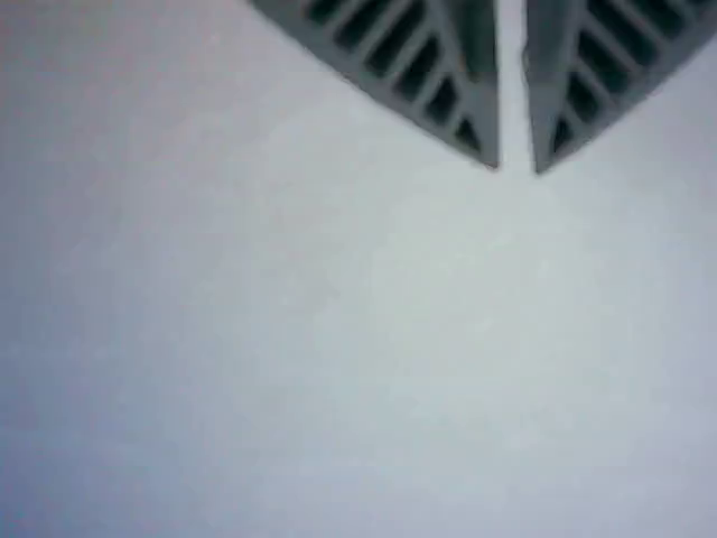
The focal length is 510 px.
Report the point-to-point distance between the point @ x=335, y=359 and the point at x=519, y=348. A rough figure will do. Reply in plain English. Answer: About 7 centimetres apart.
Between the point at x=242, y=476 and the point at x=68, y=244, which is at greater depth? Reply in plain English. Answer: That would be the point at x=68, y=244.
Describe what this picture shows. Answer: Two dark grey, pointed gripper fingers reach in from the top over a plain, pale surface with nothing else on it.
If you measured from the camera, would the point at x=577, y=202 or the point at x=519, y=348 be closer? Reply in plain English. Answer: the point at x=519, y=348
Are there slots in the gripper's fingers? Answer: Yes, several slots.
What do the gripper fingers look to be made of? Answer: Probably plastic.
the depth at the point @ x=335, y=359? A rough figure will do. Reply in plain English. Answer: 18 centimetres from the camera.
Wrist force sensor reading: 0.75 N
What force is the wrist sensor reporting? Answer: The wrist sensor is reporting 0.75 N.
